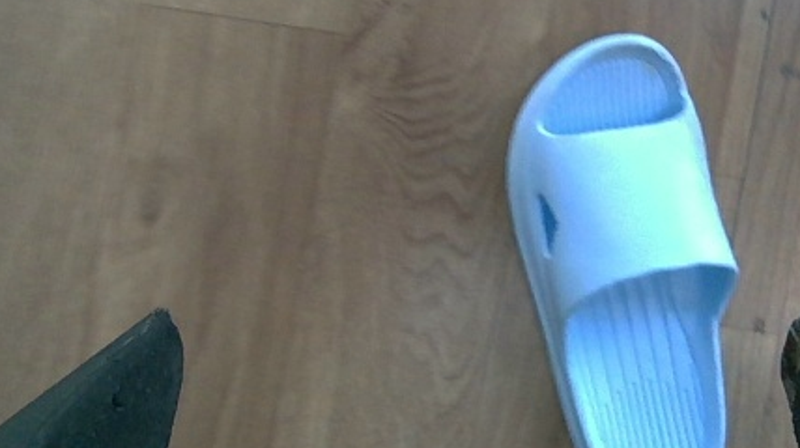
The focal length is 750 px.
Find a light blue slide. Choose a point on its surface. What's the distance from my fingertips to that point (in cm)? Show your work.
Where the fingertips would meet: pixel (474, 336), depth ≈ 10.2 cm
Light blue slide: pixel (628, 262), depth ≈ 34.1 cm
Forward = object depth − fingertip depth = 34.1 − 10.2 = 23.9 cm
Right of the fingertips ≈ 9.2 cm
Down from the fingertips ≈ 1.7 cm
Straight-line distance = √(forward² + right² + down²) = √(23.9² + 9.2² + 1.7²) = 25.7 cm
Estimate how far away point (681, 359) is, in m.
0.391
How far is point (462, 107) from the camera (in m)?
0.401
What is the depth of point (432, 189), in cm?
40.0
